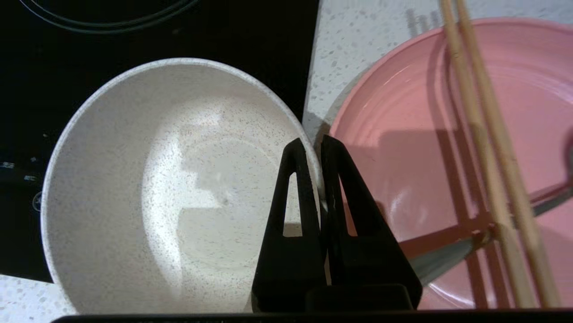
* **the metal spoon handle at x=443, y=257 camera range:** 15 cm
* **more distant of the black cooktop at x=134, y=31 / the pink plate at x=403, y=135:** The black cooktop
